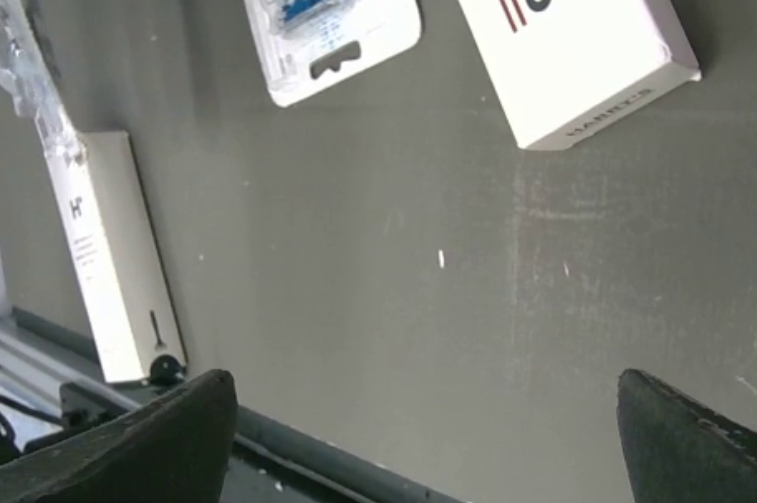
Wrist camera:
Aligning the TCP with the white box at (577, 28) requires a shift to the right.
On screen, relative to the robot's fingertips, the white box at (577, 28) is higher.
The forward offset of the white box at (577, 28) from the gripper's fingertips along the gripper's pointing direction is 4.3 inches.
